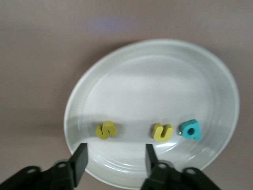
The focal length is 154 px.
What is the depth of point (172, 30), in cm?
15.8
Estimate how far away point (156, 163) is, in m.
0.116
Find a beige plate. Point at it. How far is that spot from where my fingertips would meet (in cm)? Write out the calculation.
Where the fingertips would meet: pixel (117, 151), depth ≈ 16.4 cm
Beige plate: pixel (118, 63), depth ≈ 15.5 cm
Forward = object depth - fingertip depth = 15.5 - 16.4 = -0.9 cm
Right of the fingertips ≈ 0.2 cm
Down from the fingertips ≈ -9.2 cm
Distance = sqrt(forward^2 + right^2 + down^2) = sqrt((-0.9)^2 + 0.2^2 + (-9.2)^2) = 9.2 cm
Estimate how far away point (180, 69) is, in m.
0.170
